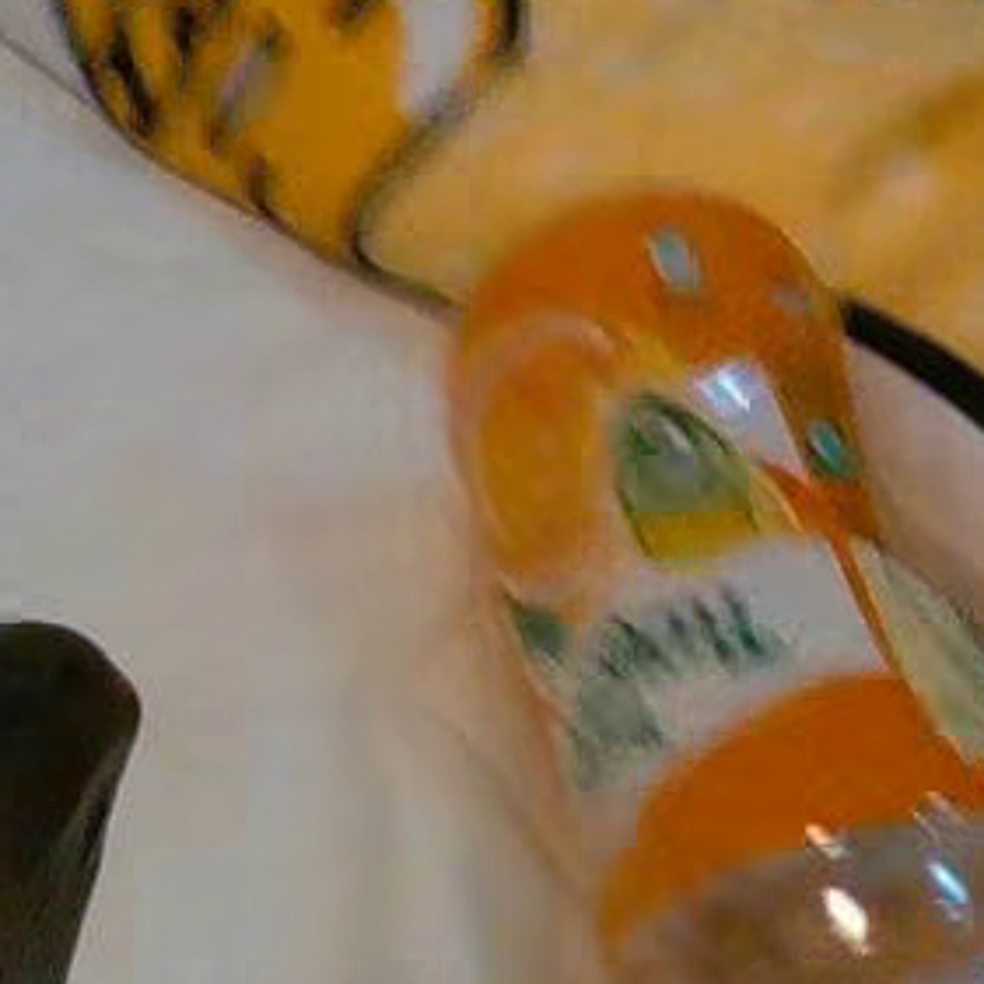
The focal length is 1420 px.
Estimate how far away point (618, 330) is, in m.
0.174
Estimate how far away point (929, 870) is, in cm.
13.6
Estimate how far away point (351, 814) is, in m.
0.188
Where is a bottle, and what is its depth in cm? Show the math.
Position in the image: (646, 390)
Edge pixels: (526, 669), (878, 551)
Size in the image = √((878 − 526)² + (669 − 551)²) = 371 px
Physical size ≈ 4.2 cm
Distance = focal length × physical size / size in the image = 1420 × 4.2 / 371 = 16.1 cm
